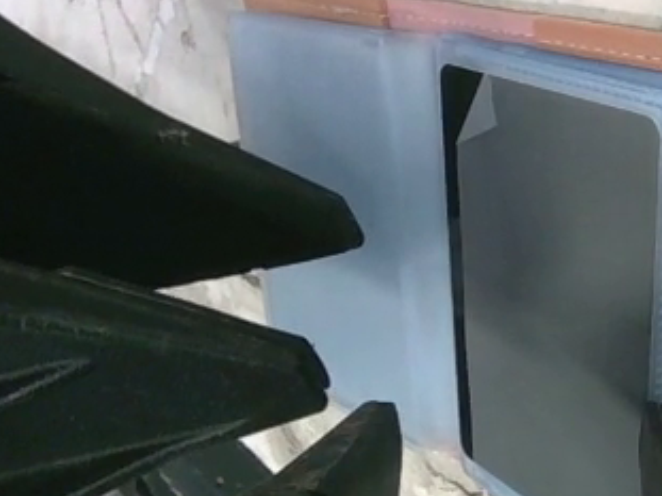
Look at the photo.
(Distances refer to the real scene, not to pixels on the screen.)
How far is it from the spot at column 577, row 186 over to the spot at column 265, row 184? Round it. Say it as you would aloud.
six centimetres
Length of the straight line joining the spot at column 524, row 52 and the spot at column 501, row 256? Round it. Say it as you would aloud.
four centimetres
how far is the spot at column 428, row 358 from the spot at column 230, row 388 in real life
Round it. Say it as you would aloud.
six centimetres
quick check: the spot at column 265, row 184 or the spot at column 524, row 52 closer to cam?
the spot at column 524, row 52
Which of these is closer to the viewer: the spot at column 428, row 358 or the spot at column 577, row 186?
the spot at column 577, row 186
depth from camera for the spot at column 501, row 256
Round it. Say it as you would aloud.
seventeen centimetres
